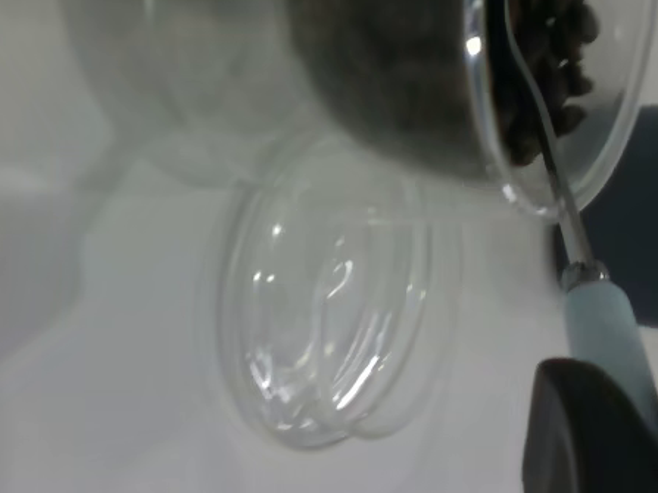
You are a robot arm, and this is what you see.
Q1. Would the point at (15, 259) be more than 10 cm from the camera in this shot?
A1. Yes.

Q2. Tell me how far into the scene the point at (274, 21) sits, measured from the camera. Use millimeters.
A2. 212

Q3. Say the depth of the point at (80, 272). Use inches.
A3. 7.4

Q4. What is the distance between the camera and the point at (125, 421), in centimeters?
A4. 20.5

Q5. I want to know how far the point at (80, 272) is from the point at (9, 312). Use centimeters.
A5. 1.8

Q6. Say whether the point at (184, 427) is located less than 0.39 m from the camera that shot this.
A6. Yes.

